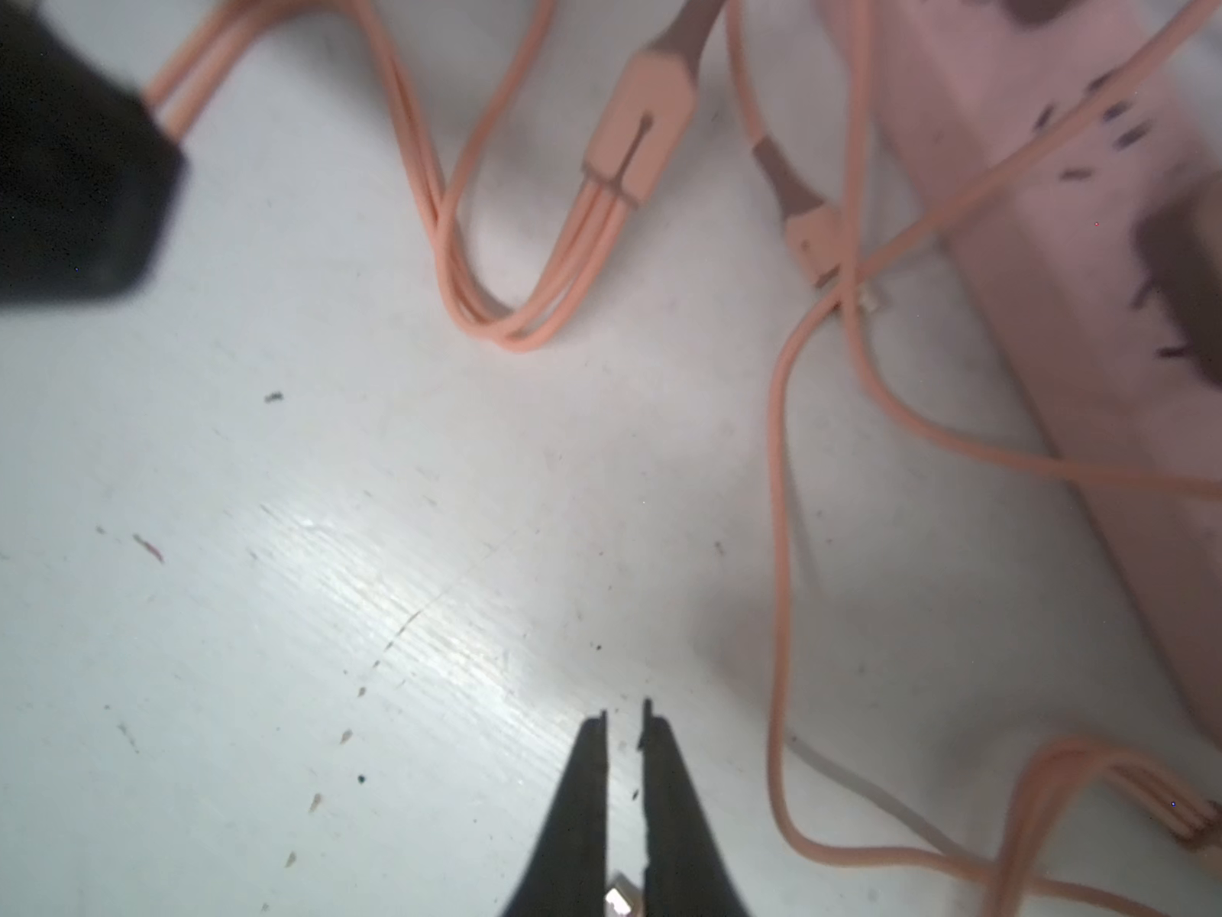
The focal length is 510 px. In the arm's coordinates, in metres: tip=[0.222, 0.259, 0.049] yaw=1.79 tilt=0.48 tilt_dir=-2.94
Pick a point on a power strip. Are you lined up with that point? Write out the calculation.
Power strip: pixel (1110, 380)
Going straight down, the gripper lands at: (620, 657)
Gap right in the image ≈ 0.107 m
Gap up in the image ≈ 0.068 m
Image right, in the arm's axes = (cos(yaw), sin(yaw)) = (cos(1.79), sin(1.79)) = (-0.217, 0.976)
Image up, in the arm's axes = (-sin(yaw), cos(yaw)) = (-0.976, -0.217)
Move = gap right × image right + gap up × image up = 0.107 × (-0.217, 0.976) + 0.068 × (-0.976, -0.217) = (-0.090, 0.090) m
New position = tip + move = (0.222, 0.259) + (-0.090, 0.090) = (0.132, 0.349) m
Distance to move = √((-0.090)² + 0.090²) = 0.127 m
Lined up (within 0.02 m)? 0.127 ≥ 0.02, so no
